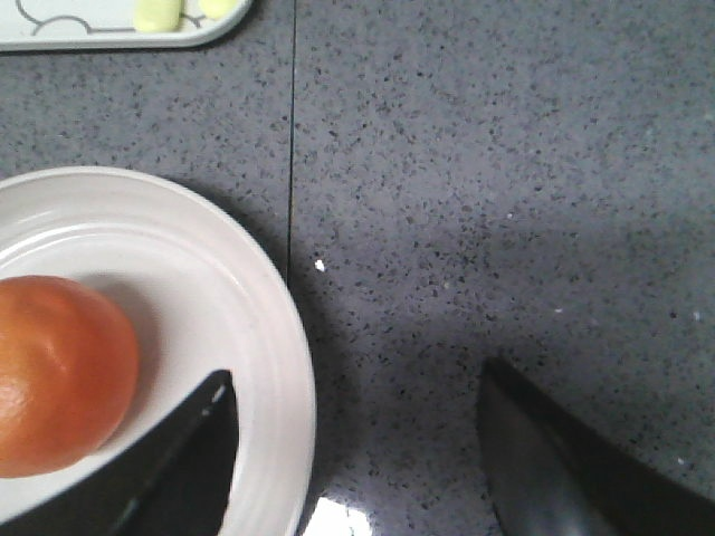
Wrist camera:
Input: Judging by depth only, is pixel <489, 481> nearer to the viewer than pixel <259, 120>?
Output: yes
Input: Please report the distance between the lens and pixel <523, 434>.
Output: I'd say 3.5 inches.
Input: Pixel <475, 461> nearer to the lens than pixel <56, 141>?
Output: yes
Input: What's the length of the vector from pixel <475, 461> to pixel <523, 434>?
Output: Best guess: 5.3 inches.
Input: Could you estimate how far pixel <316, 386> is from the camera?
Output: Looks like 8.8 inches.
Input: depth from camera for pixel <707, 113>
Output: I'd estimate 9.5 inches.
